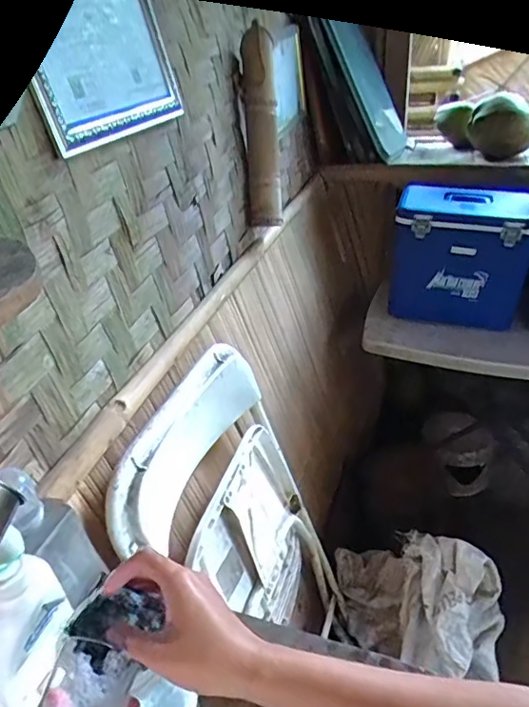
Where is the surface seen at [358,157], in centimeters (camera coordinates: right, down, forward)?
(30.0, -62.5, 169.8)

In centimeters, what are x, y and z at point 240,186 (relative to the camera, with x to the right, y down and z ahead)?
(-5.6, -38.6, 122.7)

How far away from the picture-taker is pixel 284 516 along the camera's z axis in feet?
3.610

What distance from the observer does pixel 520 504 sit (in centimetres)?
177.7

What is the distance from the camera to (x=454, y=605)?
1156 millimetres

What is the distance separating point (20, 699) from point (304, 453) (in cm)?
94.7

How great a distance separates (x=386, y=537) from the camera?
1.885 meters

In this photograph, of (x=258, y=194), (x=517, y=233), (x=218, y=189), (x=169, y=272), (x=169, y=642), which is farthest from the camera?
(x=517, y=233)

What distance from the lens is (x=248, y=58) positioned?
47.22 inches

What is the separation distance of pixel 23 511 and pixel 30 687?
0.180 meters

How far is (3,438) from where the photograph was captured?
1.992 ft

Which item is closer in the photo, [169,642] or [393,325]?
[169,642]

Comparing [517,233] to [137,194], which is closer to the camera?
[137,194]

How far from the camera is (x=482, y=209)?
4.660 feet

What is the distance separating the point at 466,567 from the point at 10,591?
1.047 m

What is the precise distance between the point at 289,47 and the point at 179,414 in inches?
48.40

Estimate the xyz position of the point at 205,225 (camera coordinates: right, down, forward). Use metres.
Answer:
(-0.120, -0.257, 1.067)

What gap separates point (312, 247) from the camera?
1694mm

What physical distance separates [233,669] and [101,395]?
490 millimetres

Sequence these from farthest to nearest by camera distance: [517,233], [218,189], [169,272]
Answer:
[517,233] > [218,189] > [169,272]

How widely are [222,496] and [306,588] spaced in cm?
53.7

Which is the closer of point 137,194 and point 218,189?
point 137,194

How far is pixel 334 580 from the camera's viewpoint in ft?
4.244
